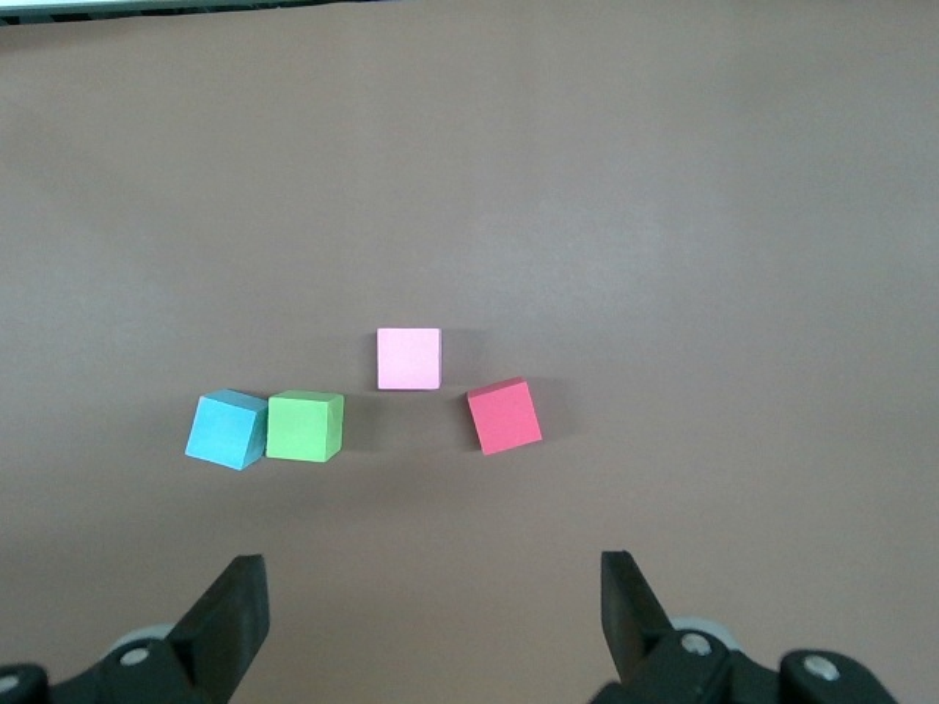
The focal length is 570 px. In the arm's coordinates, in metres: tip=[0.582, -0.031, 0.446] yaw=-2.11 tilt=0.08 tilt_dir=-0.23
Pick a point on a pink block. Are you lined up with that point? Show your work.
Pink block: at (501, 407)
Spot straight below the gripper: (468, 397)
Gap right in the image ~ 0.032 m
Gap up in the image ~ -0.009 m
Image right, in the arm's axes = (cos(yaw), sin(yaw)) = (cos(-2.11), sin(-2.11)) = (-0.513, -0.858)
Image up, in the arm's axes = (-sin(yaw), cos(yaw)) = (0.858, -0.513)
Move = gap right * image right + gap up * image up = 0.032 * (-0.513, -0.858) + (-0.009) * (0.858, -0.513) = (-0.024, -0.023) m
Target = tip + move = (0.582, -0.031) + (-0.024, -0.023) = (0.558, -0.054) m
Distance to move = sqrt((-0.024)**2 + (-0.023)**2) = 0.033 m
Lined up (within 0.02 m)? 0.033 >= 0.02, so no
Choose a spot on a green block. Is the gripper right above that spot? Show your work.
Green block: at (304, 418)
Spot straight below the gripper: (468, 397)
Gap right in the image ~ -0.160 m
Gap up in the image ~ -0.017 m
Image right, in the arm's axes = (cos(yaw), sin(yaw)) = (cos(-2.11), sin(-2.11)) = (-0.513, -0.858)
Image up, in the arm's axes = (-sin(yaw), cos(yaw)) = (0.858, -0.513)
Move = gap right * image right + gap up * image up = -0.160 * (-0.513, -0.858) + (-0.017) * (0.858, -0.513) = (0.067, 0.146) m
Target = tip + move = (0.582, -0.031) + (0.067, 0.146) = (0.649, 0.115) m
Distance to move = sqrt(0.067**2 + 0.146**2) = 0.161 m
Lined up (within 0.02 m)? 0.161 >= 0.02, so no
